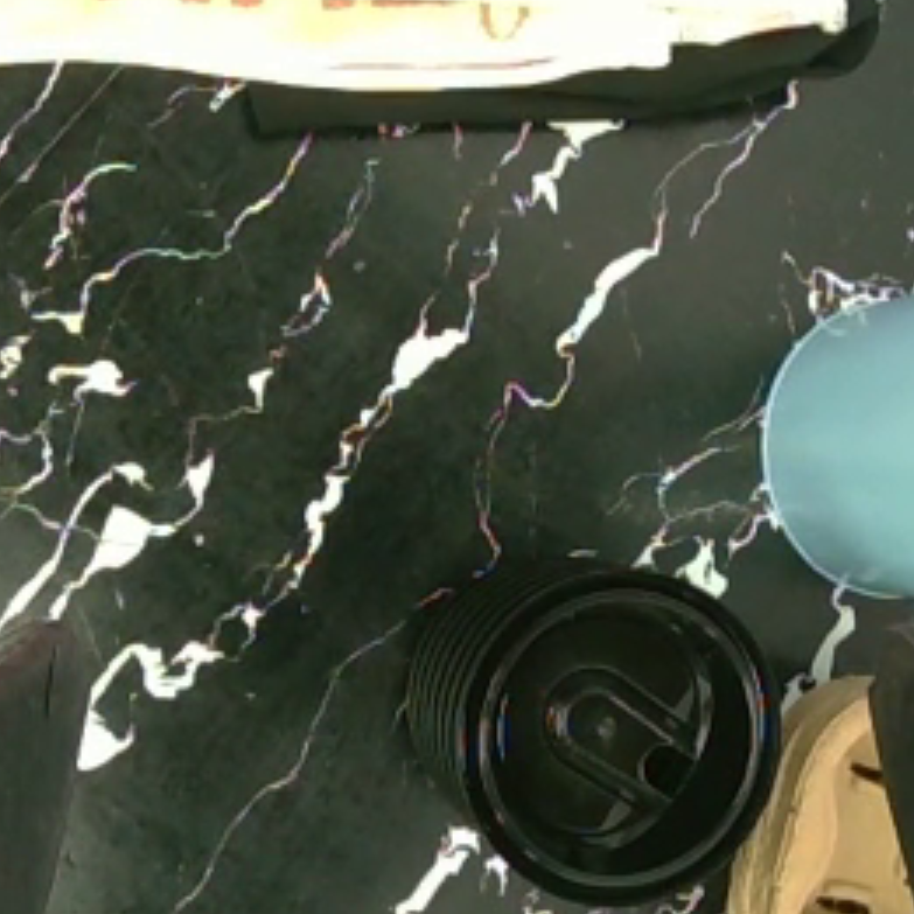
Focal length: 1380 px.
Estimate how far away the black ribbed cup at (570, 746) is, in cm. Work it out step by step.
Physical size ≈ 8.8 cm
Edge pixels: (476, 825), (729, 614)
Size in the image = √((729 - 476)² + (825 - 614)²) = 329 px
Depth = focal length · physical size / size in the image = 1380 · 8.8 / 329 = 36.9 cm
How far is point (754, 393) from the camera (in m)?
0.48
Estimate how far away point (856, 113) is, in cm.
49.2
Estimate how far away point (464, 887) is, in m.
0.44
